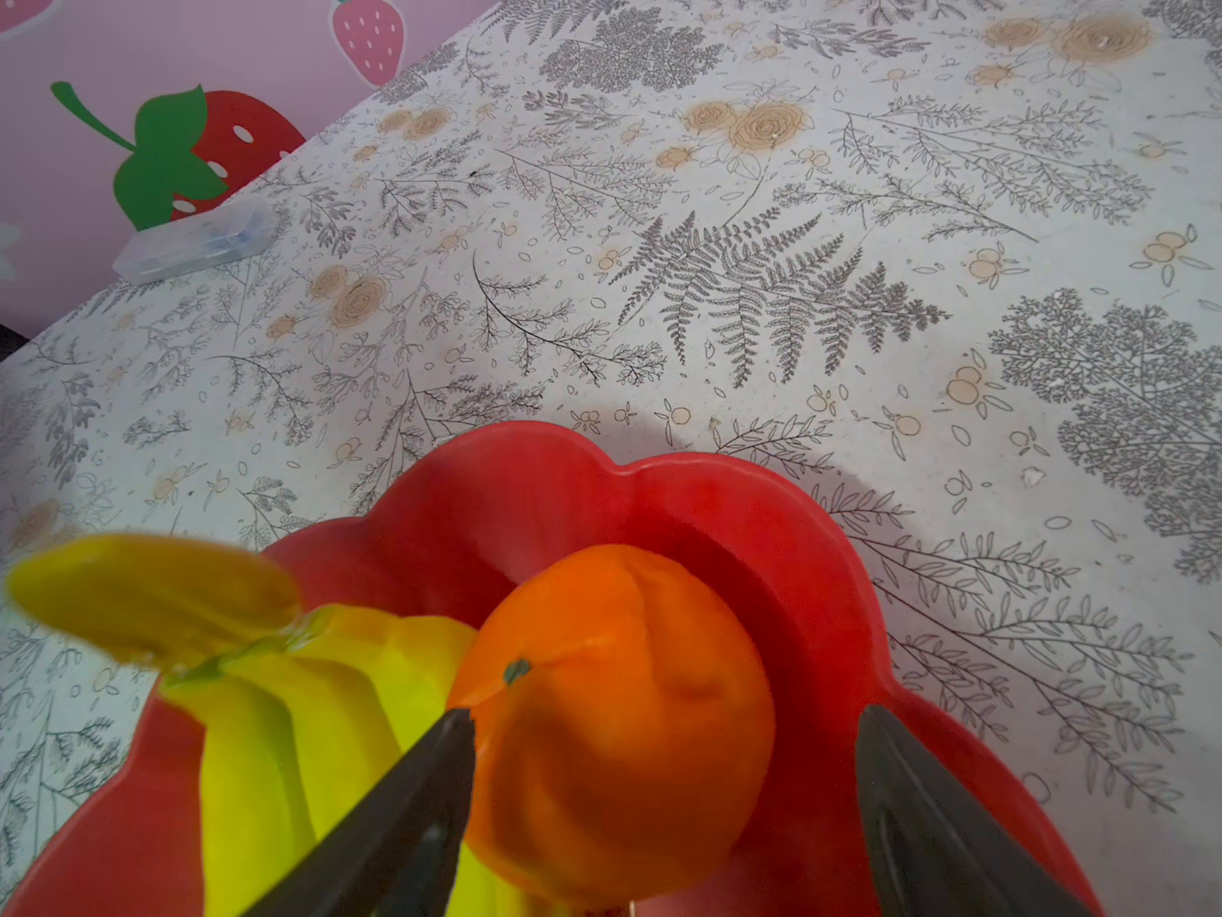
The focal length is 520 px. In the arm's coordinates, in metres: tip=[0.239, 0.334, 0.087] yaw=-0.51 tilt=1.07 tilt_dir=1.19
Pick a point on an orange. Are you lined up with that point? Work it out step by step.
Orange: at (610, 682)
Spot straight below the gripper: (674, 744)
Gap right in the picture: about -0.012 m
Gap up in the picture: about 0.011 m
Picture right, in the arm's axes = (cos(yaw), sin(yaw)) = (cos(-0.51), sin(-0.51)) = (0.873, -0.488)
Picture up, in the arm's axes = (-sin(yaw), cos(yaw)) = (0.488, 0.873)
Move = gap right * picture right + gap up * picture up = -0.012 * (0.873, -0.488) + 0.011 * (0.488, 0.873) = (-0.005, 0.015) m
Target = tip + move = (0.239, 0.334) + (-0.005, 0.015) = (0.234, 0.349) m
Length of the move = sqrt((-0.005)^2 + 0.015^2) = 0.016 m
Lined up (within 0.02 m)? 0.016 < 0.02, so yes
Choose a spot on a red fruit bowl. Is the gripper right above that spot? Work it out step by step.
Red fruit bowl: at (518, 494)
Spot straight below the gripper: (674, 744)
Gap right in the picture: about -0.056 m
Gap up in the picture: about 0.072 m
Picture right, in the arm's axes = (cos(yaw), sin(yaw)) = (cos(-0.51), sin(-0.51)) = (0.873, -0.488)
Picture up, in the arm's axes = (-sin(yaw), cos(yaw)) = (0.488, 0.873)
Move = gap right * picture right + gap up * picture up = -0.056 * (0.873, -0.488) + 0.072 * (0.488, 0.873) = (-0.014, 0.090) m
Target = tip + move = (0.239, 0.334) + (-0.014, 0.090) = (0.225, 0.424) m
Length of the move = sqrt((-0.014)^2 + 0.090^2) = 0.091 m
Lined up (within 0.02 m)? 0.091 >= 0.02, so no
